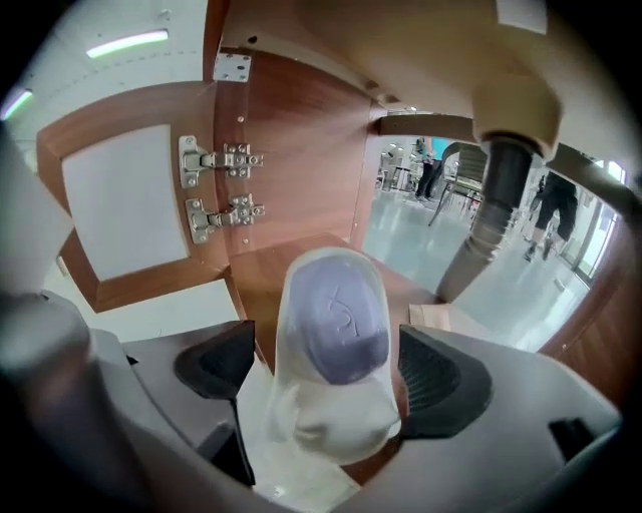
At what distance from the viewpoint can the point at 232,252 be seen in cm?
22.3

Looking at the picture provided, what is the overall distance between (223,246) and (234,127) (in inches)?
6.70

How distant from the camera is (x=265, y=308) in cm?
15.8

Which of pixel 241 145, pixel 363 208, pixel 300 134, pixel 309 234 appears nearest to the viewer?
pixel 241 145

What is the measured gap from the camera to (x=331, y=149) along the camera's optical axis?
0.863 ft

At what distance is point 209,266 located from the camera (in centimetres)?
20.3

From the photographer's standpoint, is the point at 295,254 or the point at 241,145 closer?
the point at 241,145

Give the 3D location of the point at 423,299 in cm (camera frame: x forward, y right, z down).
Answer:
(18.3, 13.9, 6.5)

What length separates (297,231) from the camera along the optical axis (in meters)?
0.297

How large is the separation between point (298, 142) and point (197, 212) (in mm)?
188

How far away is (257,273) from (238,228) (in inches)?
2.98

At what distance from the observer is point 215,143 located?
142mm

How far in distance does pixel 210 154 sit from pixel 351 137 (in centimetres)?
27.1

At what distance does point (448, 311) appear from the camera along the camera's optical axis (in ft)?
0.523

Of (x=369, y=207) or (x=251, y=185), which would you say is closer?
(x=251, y=185)

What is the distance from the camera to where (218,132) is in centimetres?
13.9

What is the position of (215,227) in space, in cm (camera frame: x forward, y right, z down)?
(18.8, -15.3, -3.4)
